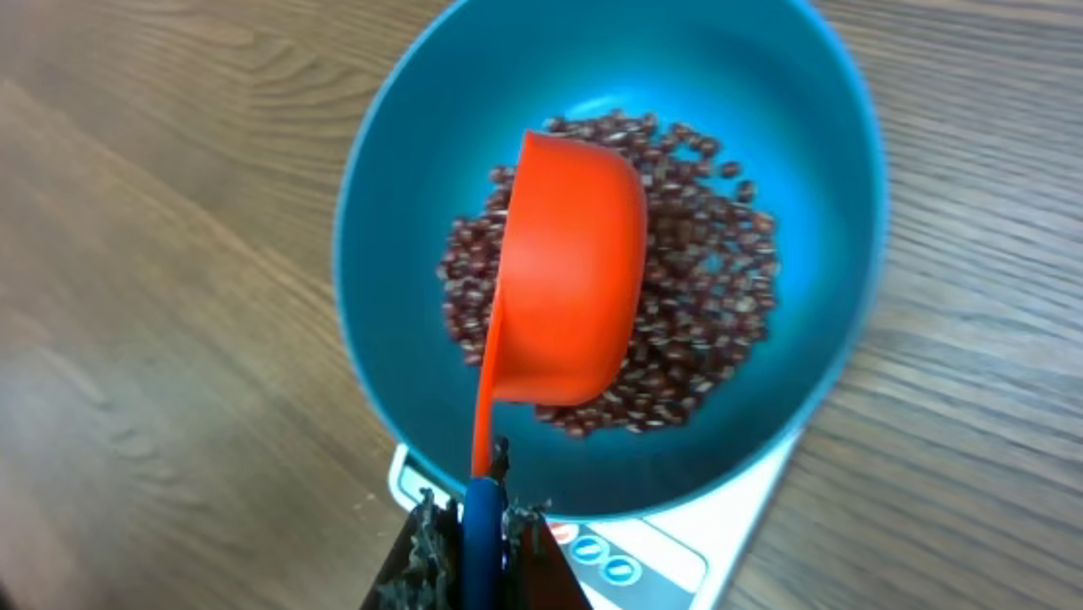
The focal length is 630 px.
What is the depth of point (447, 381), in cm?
23.2
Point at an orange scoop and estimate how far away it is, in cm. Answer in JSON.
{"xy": [573, 240], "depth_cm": 14.5}
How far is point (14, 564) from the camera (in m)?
0.51
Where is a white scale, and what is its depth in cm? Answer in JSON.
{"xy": [651, 564], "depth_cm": 23.9}
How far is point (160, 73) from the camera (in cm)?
46.8
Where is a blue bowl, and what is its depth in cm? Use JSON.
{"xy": [686, 39], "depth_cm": 20.0}
